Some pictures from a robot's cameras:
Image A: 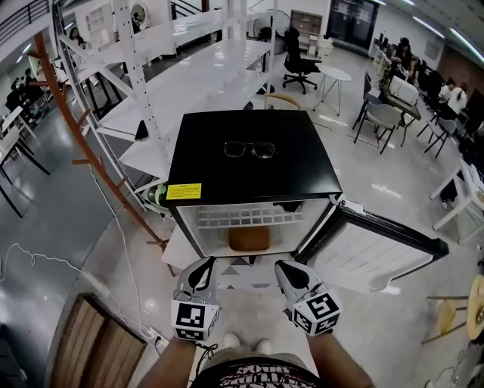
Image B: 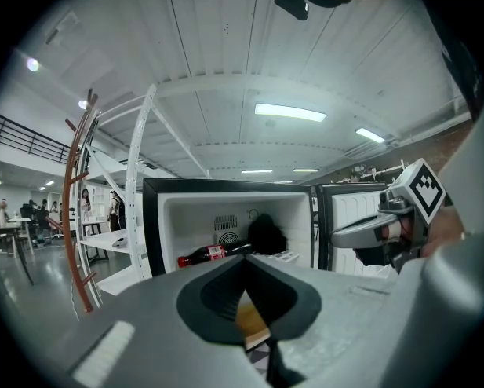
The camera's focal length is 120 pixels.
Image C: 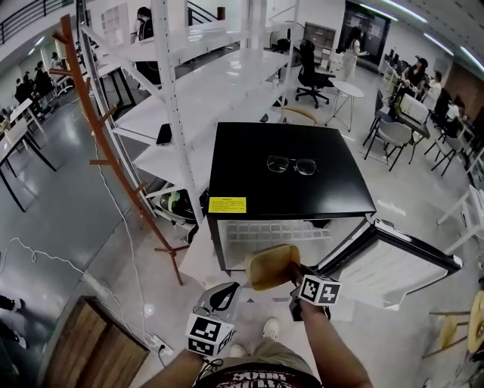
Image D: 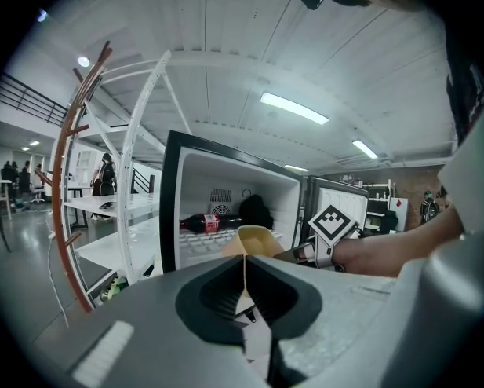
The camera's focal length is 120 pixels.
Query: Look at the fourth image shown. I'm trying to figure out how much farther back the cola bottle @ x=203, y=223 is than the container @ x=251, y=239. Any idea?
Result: 4.8 cm
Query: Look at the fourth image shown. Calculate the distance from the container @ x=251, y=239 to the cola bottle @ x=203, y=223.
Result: 14.7 cm
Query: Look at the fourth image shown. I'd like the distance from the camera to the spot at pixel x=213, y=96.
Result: 184.3 cm
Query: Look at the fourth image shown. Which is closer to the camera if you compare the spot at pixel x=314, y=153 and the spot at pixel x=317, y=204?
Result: The spot at pixel x=317, y=204
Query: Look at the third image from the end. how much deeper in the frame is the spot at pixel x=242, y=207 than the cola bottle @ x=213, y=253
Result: 15.1 cm
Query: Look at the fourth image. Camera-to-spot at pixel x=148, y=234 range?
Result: 103.3 cm
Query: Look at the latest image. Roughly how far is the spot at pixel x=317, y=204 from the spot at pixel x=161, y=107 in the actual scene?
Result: 133.2 cm
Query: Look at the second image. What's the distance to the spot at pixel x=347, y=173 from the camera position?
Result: 368.4 cm
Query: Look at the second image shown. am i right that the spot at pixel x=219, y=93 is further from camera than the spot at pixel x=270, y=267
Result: Yes
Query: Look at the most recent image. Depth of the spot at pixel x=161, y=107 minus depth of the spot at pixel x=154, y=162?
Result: -43.2 cm
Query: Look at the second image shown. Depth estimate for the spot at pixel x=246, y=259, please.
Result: 9.7 cm
